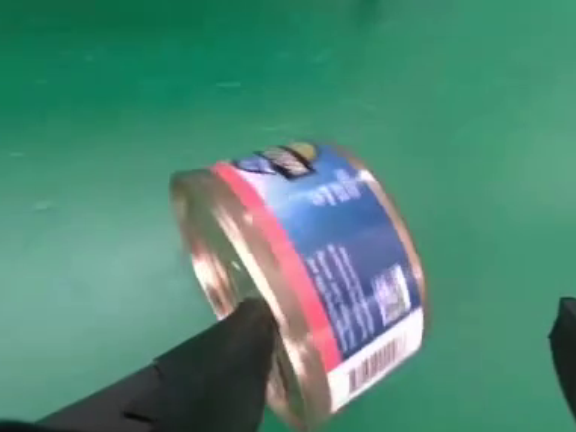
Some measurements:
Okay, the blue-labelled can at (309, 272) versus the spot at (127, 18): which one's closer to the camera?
the blue-labelled can at (309, 272)
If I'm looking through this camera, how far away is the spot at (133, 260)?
0.197 meters
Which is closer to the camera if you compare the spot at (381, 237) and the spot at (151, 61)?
the spot at (381, 237)
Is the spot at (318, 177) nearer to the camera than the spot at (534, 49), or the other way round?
the spot at (318, 177)
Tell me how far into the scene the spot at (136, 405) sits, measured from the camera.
0.064 meters
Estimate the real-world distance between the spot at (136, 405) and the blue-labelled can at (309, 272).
0.057 meters
